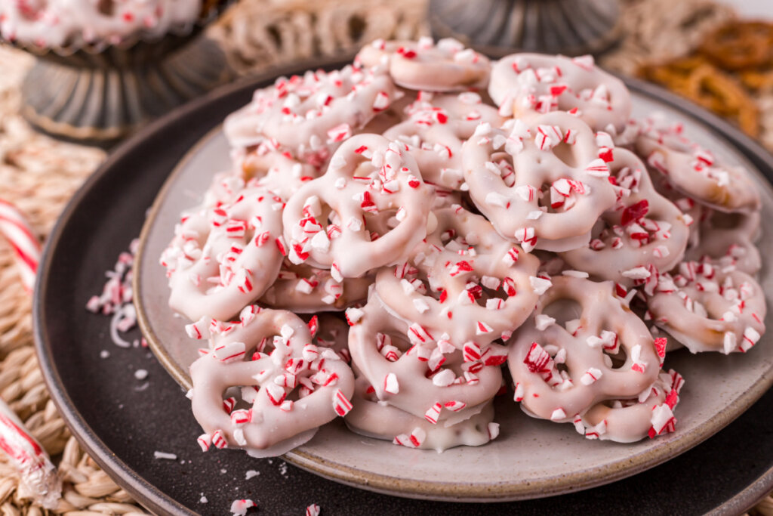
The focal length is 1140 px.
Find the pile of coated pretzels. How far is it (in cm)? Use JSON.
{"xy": [457, 256], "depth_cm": 30.8}
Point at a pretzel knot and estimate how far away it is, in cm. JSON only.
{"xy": [310, 112], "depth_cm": 33.8}
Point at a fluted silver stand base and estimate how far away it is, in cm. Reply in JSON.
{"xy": [118, 89], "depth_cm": 48.5}
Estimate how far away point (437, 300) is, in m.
0.303
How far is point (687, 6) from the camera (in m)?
0.545
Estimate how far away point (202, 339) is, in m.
0.323
